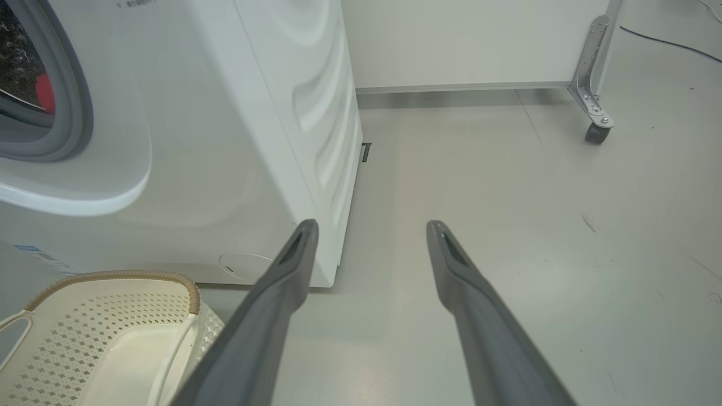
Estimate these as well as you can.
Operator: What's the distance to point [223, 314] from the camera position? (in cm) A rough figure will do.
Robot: approximately 46 centimeters
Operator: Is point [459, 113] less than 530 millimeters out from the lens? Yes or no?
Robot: no
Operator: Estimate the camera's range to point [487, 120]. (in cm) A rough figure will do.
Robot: approximately 74 centimeters
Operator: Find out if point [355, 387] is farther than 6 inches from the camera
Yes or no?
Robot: yes
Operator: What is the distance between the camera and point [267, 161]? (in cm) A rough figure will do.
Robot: approximately 25 centimeters
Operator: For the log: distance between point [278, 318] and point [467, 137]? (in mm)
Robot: approximately 718 millimeters
